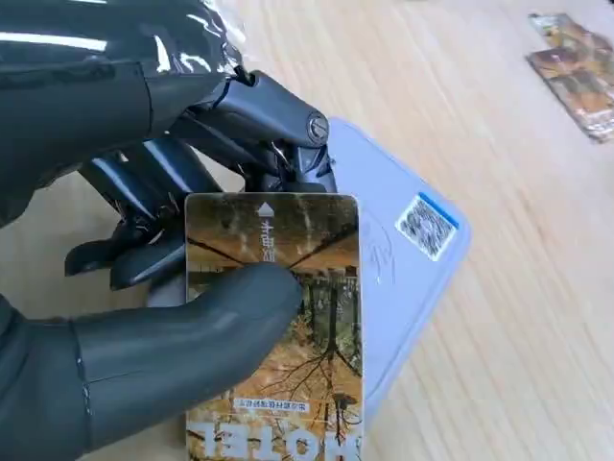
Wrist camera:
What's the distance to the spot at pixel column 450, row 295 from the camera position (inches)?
~7.4 inches
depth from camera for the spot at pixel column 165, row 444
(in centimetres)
~13.2 centimetres
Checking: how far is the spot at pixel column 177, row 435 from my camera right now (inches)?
~5.3 inches
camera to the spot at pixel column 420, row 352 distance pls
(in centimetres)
~17.0 centimetres
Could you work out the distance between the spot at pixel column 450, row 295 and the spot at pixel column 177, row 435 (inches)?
~5.0 inches
